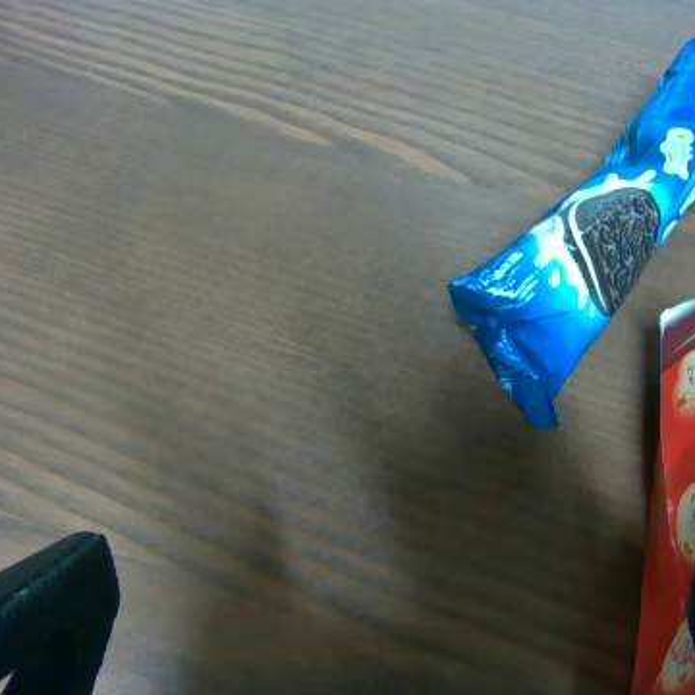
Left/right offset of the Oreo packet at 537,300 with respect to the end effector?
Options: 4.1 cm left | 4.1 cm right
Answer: 4.1 cm right
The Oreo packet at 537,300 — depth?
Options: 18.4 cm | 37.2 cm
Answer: 18.4 cm
